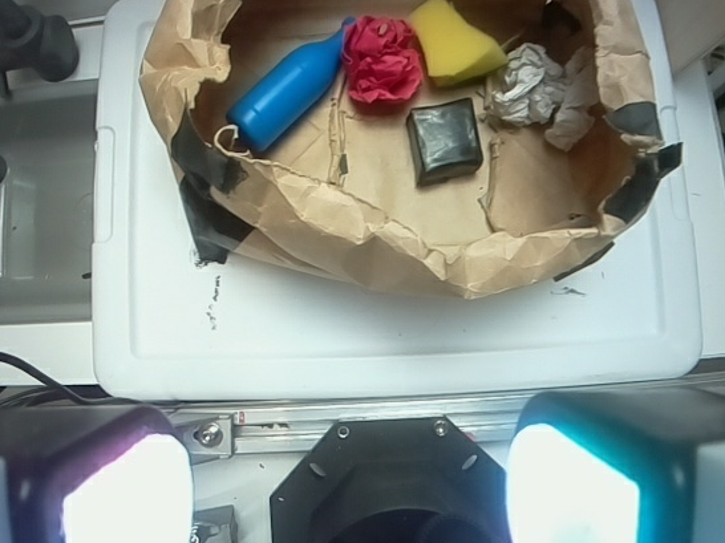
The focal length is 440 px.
Next: the brown paper nest @ [372, 227] or the white desk @ [333, 339], which is closer to the camera? brown paper nest
Range to pixel [542, 222]? Measure in centimeters. A rough figure will do. Number only. 29
How far apart are the white desk @ [333, 339] and the brown paper nest @ [372, 227] in real space, point to point? Measure in centimeters. A rough figure will do. Number only. 12
Between pixel [379, 229] and pixel [469, 56], which is further from where the shot was taken? pixel [469, 56]
What's the z-distance of pixel [704, 205] from the camera? Measure in centimeters. A rough figure will do. Number only. 30
Please verify whether the lens is less than 20 cm from pixel [441, 203]. Return a boolean. False
